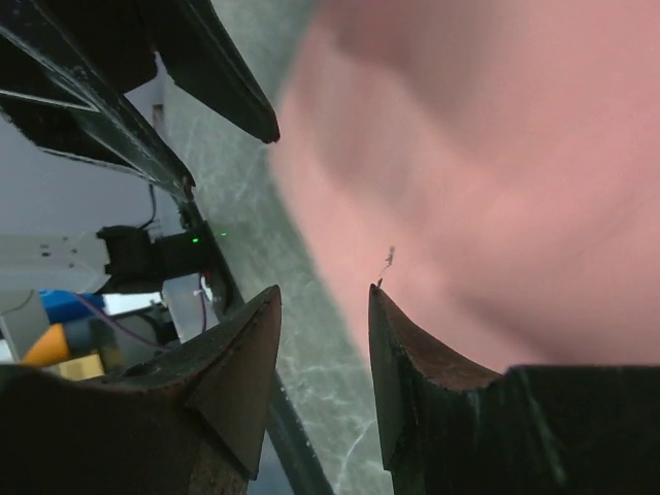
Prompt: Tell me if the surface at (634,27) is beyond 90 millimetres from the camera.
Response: Yep

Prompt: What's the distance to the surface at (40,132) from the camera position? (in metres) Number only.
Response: 0.152

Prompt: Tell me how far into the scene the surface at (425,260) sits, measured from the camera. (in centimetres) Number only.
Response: 21.6

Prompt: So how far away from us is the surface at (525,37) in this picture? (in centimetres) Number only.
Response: 14.6

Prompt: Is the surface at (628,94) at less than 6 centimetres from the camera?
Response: Nope

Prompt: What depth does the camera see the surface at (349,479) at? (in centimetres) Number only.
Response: 35.9

